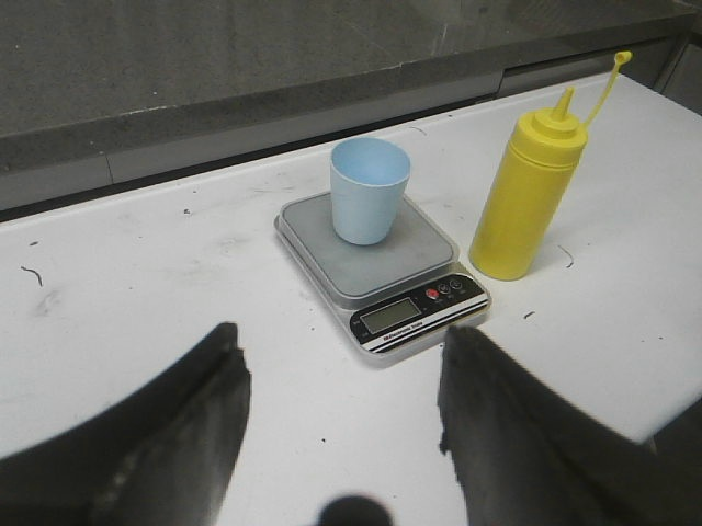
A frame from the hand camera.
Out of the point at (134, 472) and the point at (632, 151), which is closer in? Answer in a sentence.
It looks like the point at (134, 472) is nearer.

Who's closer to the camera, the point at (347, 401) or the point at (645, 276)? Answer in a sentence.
The point at (347, 401) is in front.

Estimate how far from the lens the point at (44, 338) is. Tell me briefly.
About 17.8 in from the camera.

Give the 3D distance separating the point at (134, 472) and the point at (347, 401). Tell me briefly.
15.1 in or so.

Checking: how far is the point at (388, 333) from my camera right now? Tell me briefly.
Depth: 18.3 in.

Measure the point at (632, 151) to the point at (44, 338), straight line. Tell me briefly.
Just about 30.1 in.

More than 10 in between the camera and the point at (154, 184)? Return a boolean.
True

